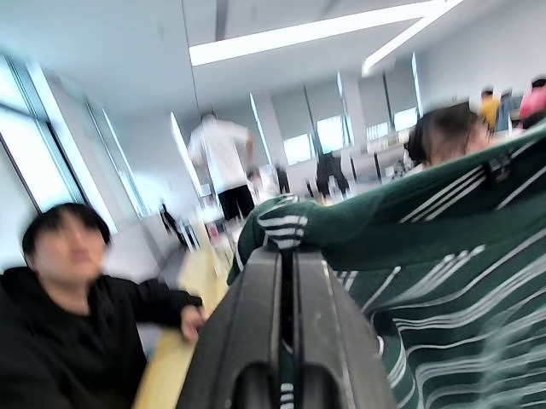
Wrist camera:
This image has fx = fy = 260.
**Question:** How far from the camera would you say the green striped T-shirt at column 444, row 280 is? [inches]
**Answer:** The depth is 5.0 inches.

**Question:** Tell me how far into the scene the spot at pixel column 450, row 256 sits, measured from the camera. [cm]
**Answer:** 12.5 centimetres, roughly.

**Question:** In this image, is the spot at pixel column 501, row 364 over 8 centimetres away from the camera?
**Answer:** Yes

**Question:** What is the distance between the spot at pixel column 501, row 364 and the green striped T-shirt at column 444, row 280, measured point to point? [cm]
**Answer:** Approximately 8.6 centimetres.

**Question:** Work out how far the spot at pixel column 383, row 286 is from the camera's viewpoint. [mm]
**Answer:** I'd say 120 millimetres.

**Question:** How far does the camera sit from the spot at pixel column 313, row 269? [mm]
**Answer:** Approximately 75 millimetres.

